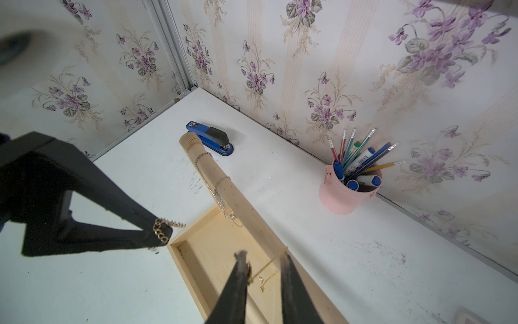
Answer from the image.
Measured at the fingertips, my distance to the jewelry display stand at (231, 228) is 33 centimetres.
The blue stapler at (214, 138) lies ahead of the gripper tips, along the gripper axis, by 39 centimetres.
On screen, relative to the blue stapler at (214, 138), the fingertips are lower.
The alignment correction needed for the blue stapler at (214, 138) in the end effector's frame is 13 centimetres to the left and 8 centimetres down.
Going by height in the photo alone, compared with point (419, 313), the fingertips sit higher.
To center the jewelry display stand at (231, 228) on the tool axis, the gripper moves 7 centimetres to the left and 22 centimetres down.
